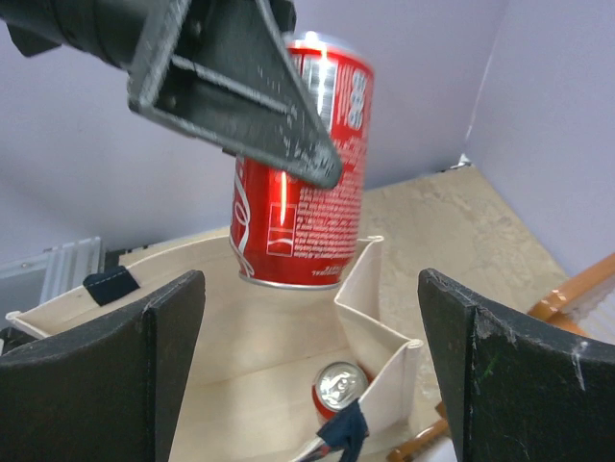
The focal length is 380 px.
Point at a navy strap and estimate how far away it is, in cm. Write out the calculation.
Location: (113, 284)
Opposite edges: (90, 294), (130, 274)
Apparent span = √((130 - 90)² + (294 - 274)²) = 45 px
Real span ≈ 3.8 cm
Depth = focal length · real span / apparent span = 380 · 3.8 / 45 = 32.1 cm
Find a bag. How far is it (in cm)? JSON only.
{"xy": [267, 339], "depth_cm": 48.9}
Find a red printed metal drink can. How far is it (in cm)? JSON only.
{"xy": [293, 228], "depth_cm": 17.1}
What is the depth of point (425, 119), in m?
0.70
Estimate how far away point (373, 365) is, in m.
0.38
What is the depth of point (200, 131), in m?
0.15
